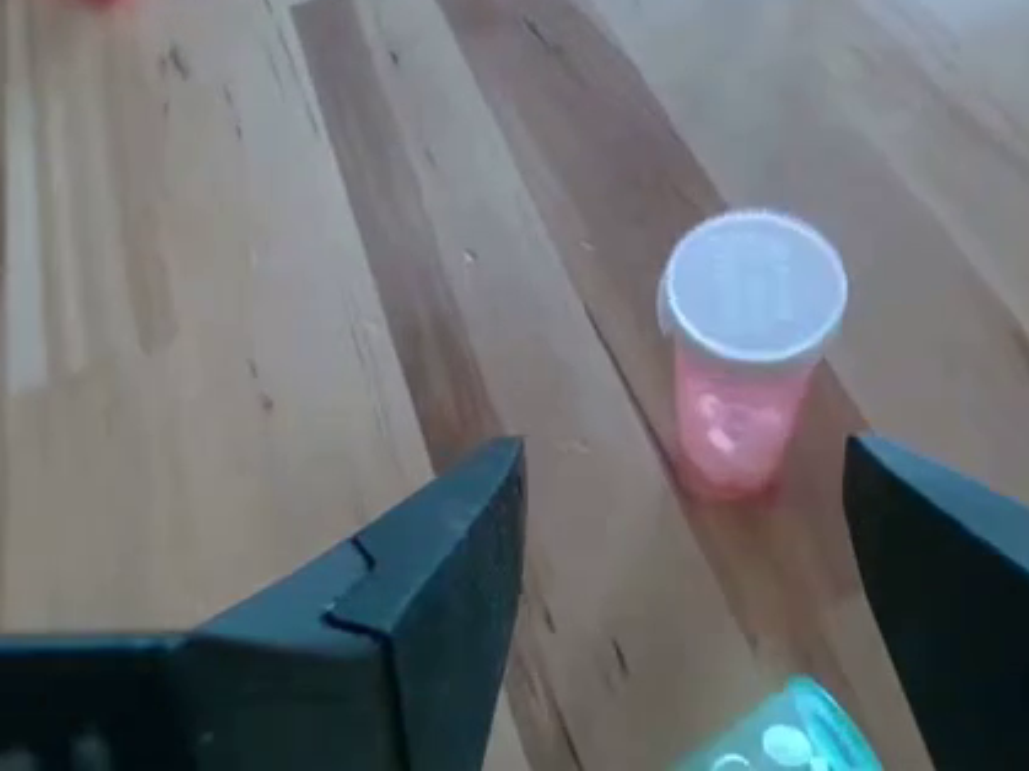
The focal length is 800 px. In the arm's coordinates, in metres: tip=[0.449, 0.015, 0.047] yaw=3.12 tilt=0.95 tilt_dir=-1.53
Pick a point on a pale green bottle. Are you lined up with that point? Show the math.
Pale green bottle: pixel (782, 732)
Going straight down, the gripper lands at: (704, 582)
Error right in the picture ≈ 0.011 m
Error up in the picture ≈ -0.027 m
Picture right, in the arm's axes = (cos(yaw), sin(yaw)) = (cos(3.12), sin(3.12)) = (-1.000, 0.022)
Picture up, in the arm's axes = (-sin(yaw), cos(yaw)) = (-0.022, -1.000)
Move = error right × picture right + error up × picture up = 0.011 × (-1.000, 0.022) + (-0.027) × (-0.022, -1.000) = (-0.010, 0.027) m
Goal = tip + move = (0.449, 0.015) + (-0.010, 0.027) = (0.439, 0.042) m
Distance to move = √((-0.010)² + 0.027²) = 0.029 m
Lined up (within 0.02 m)? 0.029 ≥ 0.02, so no
